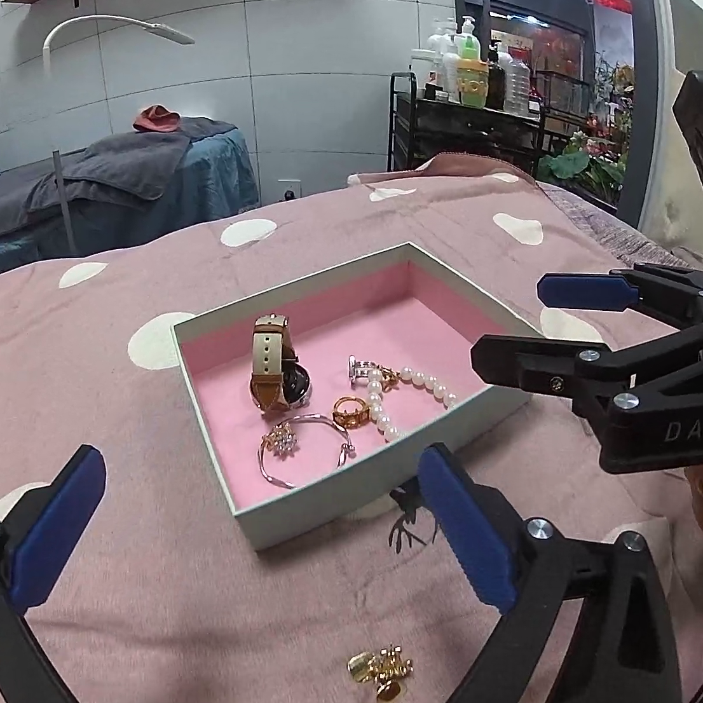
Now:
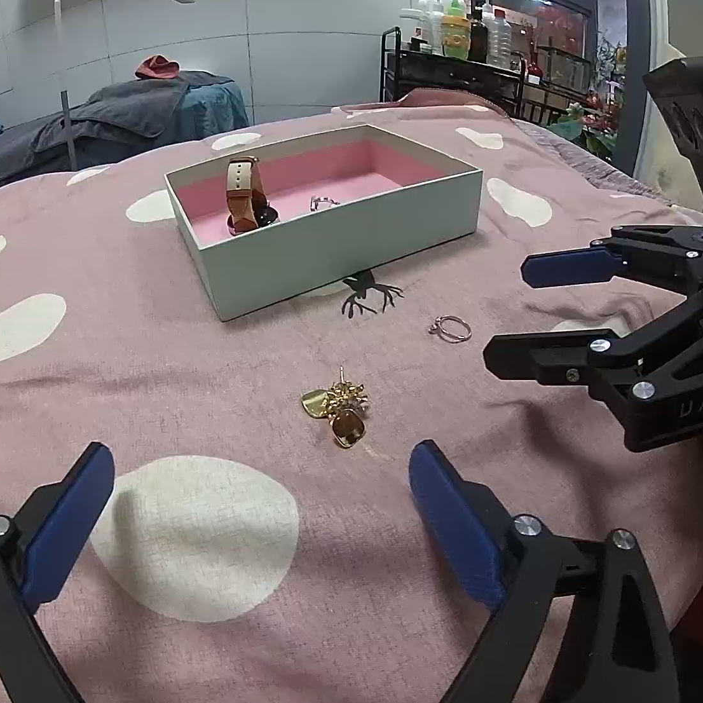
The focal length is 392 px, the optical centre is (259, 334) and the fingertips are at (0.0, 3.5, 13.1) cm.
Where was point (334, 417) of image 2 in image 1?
[378, 686]
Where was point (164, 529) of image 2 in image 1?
out of view
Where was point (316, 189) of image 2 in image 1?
[349, 326]
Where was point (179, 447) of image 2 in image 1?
out of view
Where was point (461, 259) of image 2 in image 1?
[517, 450]
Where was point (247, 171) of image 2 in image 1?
[277, 347]
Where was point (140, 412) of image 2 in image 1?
[183, 675]
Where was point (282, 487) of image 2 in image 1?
out of view
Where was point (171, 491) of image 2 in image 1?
out of view
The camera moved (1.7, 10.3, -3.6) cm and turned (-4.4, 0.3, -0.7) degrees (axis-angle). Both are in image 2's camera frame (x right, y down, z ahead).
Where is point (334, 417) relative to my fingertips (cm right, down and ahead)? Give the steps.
Match in image 1: (378, 686)
Lens distortion: too large to triangulate
Estimated depth ≈ 15.6 cm
Right of the camera = (x - centre x) · depth / focal length = (334 - 259) · 15.6 / 392 = 3.0 cm
Down from the camera = (y - centre y) · depth / focal length = (417 - 334) · 15.6 / 392 = 3.3 cm
From the fingertips = (right, down, depth) - fingertips = (3.0, 3.3, 15.6) - (0.0, 3.5, 13.1) = (3.0, -0.2, 2.5) cm
If I closed now, would that point be between the fingertips? no
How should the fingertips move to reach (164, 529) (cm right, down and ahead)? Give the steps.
Match in image 1: out of view, so can't triangulate
Estimated depth ≈ 11.1 cm
Right of the camera ≈ -3.0 cm
Down from the camera ≈ 6.2 cm
From the fingertips = (right, down, depth) - fingertips = (-3.0, 6.2, 11.1) - (0.0, 3.5, 13.1) = (-3.0, 2.7, -2.0) cm
If I closed now, would that point be between the fingertips? no
